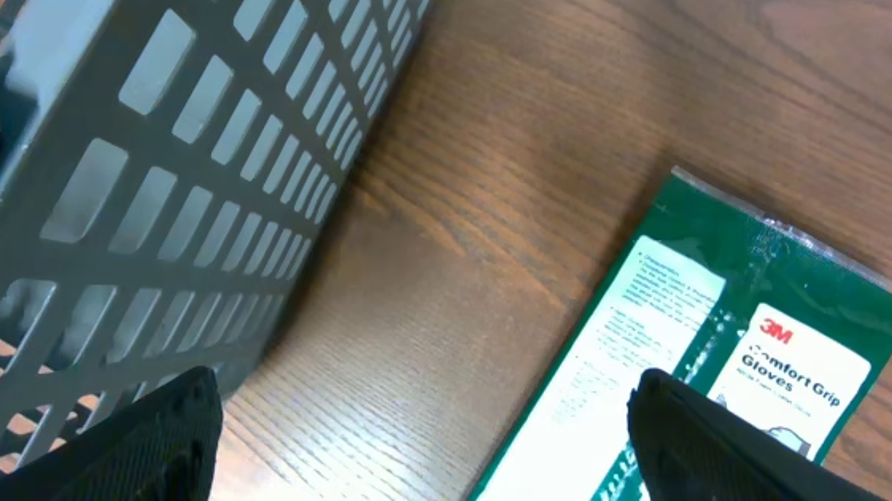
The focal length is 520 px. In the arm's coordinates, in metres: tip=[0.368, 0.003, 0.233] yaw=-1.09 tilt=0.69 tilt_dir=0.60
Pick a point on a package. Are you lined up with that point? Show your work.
Package: at (732, 304)
Going straight down, the gripper lands at: (455, 355)
Gap right in the image ≈ 0.152 m
Gap up in the image ≈ 0.030 m
Image right, in the arm's axes = (cos(yaw), sin(yaw)) = (cos(-1.09), sin(-1.09)) = (0.462, -0.887)
Image up, in the arm's axes = (-sin(yaw), cos(yaw)) = (0.887, 0.462)
Move = gap right × image right + gap up × image up = 0.152 × (0.462, -0.887) + 0.030 × (0.887, 0.462) = (0.097, -0.121) m
Goal = tip + move = (0.368, 0.003) + (0.097, -0.121) = (0.465, -0.118) m
Length of the move = √(0.097² + (-0.121)²) = 0.155 m
Lined up (within 0.02 m)? 0.155 ≥ 0.02, so no
